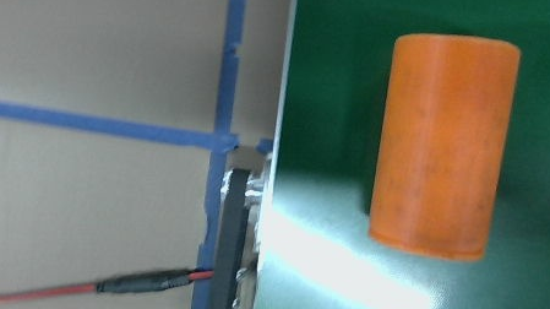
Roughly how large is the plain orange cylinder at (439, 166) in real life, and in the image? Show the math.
Actual size ≈ 8.5 cm
Endpoints: (425, 255), (460, 35)
Size in the image = √((460 - 425)² + (255 - 35)²) = 223 px
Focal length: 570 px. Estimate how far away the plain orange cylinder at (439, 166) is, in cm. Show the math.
Depth = focal length · actual size / size in the image = 570 · 8.5 / 223 = 21.7 cm
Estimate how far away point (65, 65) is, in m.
0.339
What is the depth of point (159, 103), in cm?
33.3
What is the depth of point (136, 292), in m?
0.348
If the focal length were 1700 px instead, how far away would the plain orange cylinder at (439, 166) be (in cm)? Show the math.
Depth = focal length · actual size / size in the image = 1700 · 8.5 / 223 = 64.8 cm
